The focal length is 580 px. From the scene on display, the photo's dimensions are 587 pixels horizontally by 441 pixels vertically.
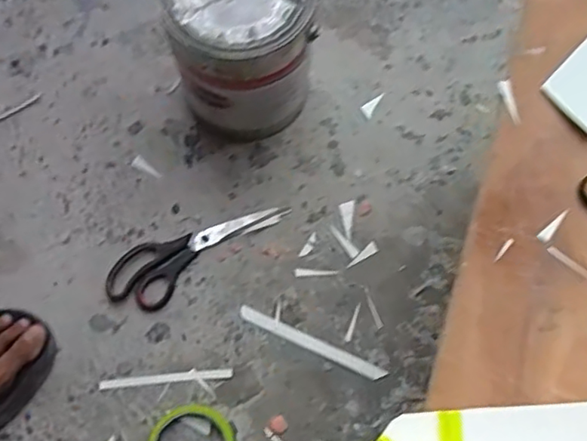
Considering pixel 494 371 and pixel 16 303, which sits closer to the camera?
pixel 494 371

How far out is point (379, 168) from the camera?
74.2 centimetres

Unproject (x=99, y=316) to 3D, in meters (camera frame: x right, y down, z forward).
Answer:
(-0.232, 0.114, 0.689)

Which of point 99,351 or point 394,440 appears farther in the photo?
point 99,351

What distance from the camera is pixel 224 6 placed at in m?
0.581

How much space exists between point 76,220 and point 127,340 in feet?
0.540

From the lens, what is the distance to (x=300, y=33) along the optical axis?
574mm

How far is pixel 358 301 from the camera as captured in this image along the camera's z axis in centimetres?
70.2

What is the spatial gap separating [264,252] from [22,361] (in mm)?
299

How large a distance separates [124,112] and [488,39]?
50.3cm

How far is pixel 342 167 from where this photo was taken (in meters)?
0.743

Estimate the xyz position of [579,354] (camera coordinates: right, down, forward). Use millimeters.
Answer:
(223, 105, 452)

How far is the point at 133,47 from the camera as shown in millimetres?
781

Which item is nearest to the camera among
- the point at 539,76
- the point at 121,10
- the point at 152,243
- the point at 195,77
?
the point at 539,76

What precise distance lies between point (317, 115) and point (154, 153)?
21.7 centimetres

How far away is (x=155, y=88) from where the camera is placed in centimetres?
76.4

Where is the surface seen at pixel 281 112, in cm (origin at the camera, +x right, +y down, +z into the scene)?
(-1.4, -13.1, 69.7)

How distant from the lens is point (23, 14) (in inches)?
31.43

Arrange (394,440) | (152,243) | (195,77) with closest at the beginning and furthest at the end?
1. (394,440)
2. (195,77)
3. (152,243)

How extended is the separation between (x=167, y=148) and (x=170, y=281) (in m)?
0.174

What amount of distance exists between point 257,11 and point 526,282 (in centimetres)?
35.7

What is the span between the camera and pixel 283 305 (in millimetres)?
695

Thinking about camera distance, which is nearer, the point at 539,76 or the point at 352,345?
the point at 539,76
